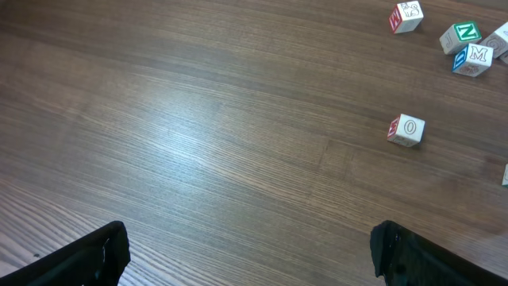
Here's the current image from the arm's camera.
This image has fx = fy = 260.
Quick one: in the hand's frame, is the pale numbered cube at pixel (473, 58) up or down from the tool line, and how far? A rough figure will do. Up by 2 centimetres
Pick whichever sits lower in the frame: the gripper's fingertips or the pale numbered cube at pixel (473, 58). The gripper's fingertips
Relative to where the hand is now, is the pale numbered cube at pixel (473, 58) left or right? Right
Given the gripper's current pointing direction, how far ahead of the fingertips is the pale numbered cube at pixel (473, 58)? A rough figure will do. Roughly 30 centimetres
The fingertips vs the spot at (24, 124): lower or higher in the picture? Lower
